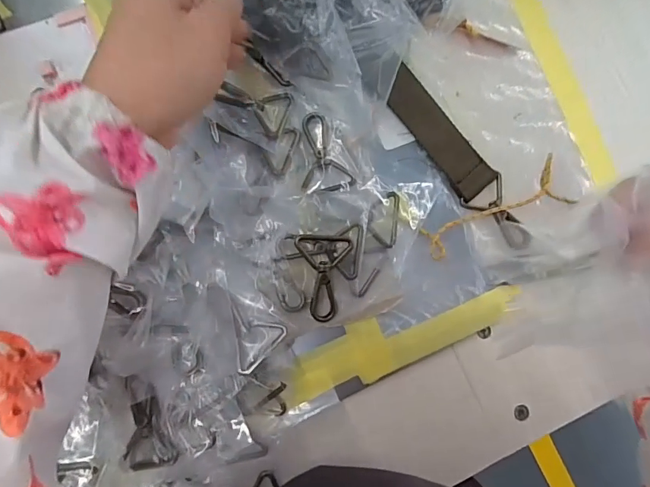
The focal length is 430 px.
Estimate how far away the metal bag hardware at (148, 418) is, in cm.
27.6
